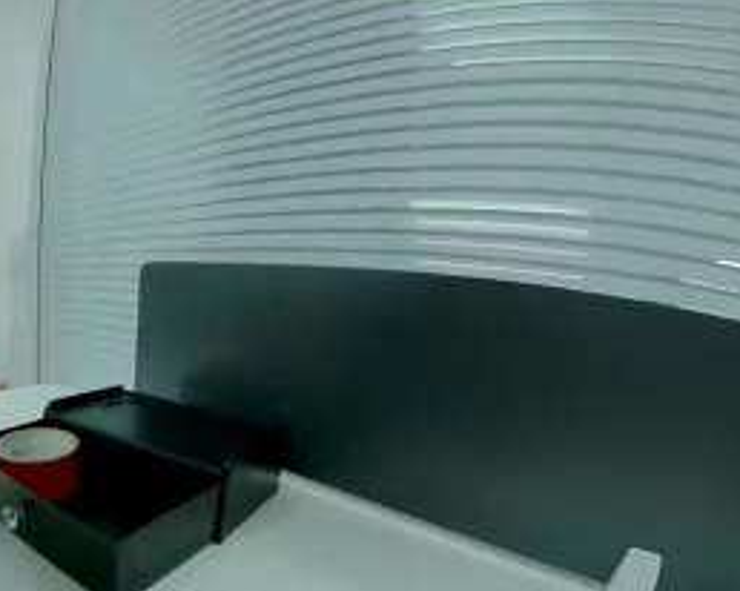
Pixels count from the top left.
If I'm looking through this camera, how far away is the point at (187, 38)? Answer in a sentence.
=> Looking through the camera, the point at (187, 38) is about 27.0 inches away.
the point at (305, 262) further from lens than the point at (474, 509)
Answer yes or no.
=> Yes.
How far does the point at (503, 388) lie from the point of view of this shot? Answer in a sentence.
=> The point at (503, 388) has a depth from the camera of 18.2 inches.
Is distance camera to the point at (210, 420) smaller than 7.6 inches? Answer yes or no.
=> No.
Which is the more distant of the point at (526, 546) and the point at (276, 4)? Answer in a sentence.
=> When the point at (526, 546) and the point at (276, 4) are compared by camera distance, the farther is the point at (276, 4).
Distance between the point at (276, 4) and the point at (187, 38) please
Answer in a sentence.
=> Measured point to point, the point at (276, 4) and the point at (187, 38) are 7.0 inches apart.
Tell me how far it is between the point at (210, 420) and the point at (474, 509). Answer in a sentence.
=> The Euclidean distance from the point at (210, 420) to the point at (474, 509) measures 12.1 inches.
